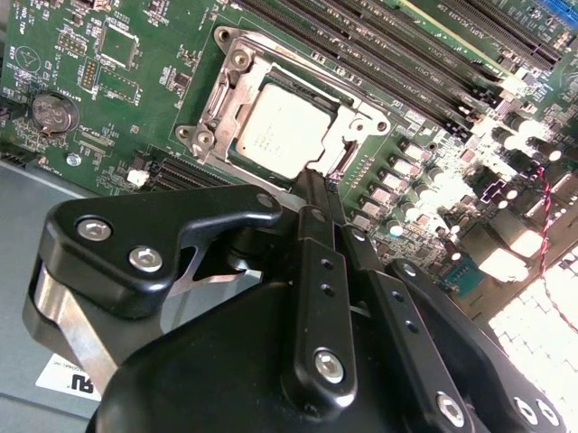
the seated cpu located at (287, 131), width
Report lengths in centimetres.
Approximately 4.2 cm.

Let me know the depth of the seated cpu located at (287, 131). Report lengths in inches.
The depth is 7.4 in.

